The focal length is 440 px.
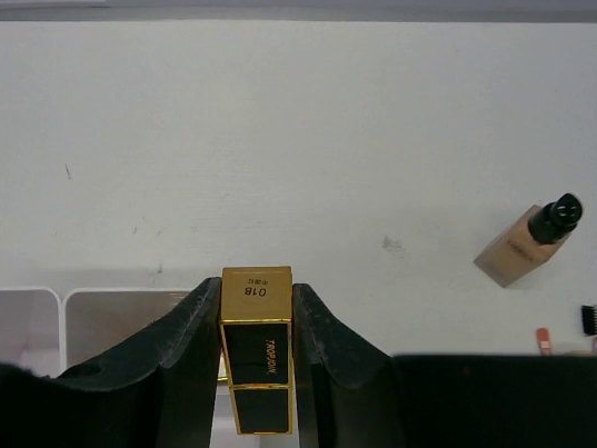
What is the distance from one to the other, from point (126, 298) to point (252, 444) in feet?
0.500

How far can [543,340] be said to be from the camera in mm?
334

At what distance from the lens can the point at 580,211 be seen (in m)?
0.276

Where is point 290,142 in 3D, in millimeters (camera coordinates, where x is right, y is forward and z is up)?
(-8, 403, 74)

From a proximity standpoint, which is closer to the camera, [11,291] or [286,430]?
[286,430]

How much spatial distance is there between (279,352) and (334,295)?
216 millimetres

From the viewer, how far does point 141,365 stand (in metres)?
0.076

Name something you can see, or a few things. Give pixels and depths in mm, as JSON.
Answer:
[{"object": "tan bottle", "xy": [524, 248], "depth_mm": 303}, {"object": "black-gold lipstick tube", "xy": [257, 351], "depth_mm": 131}]

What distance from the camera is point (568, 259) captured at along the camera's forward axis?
0.364 meters

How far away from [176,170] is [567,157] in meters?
0.354

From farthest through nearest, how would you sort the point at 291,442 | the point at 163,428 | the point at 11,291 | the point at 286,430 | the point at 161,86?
the point at 161,86 → the point at 291,442 → the point at 11,291 → the point at 286,430 → the point at 163,428

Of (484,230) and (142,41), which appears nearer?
(484,230)

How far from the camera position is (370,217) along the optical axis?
374 mm

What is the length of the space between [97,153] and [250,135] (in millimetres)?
143

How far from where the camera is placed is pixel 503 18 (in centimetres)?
49.3

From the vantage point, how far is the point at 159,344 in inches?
3.44

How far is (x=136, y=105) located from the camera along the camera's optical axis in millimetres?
416

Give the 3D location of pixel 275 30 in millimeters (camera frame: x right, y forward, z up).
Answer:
(-25, 461, 202)
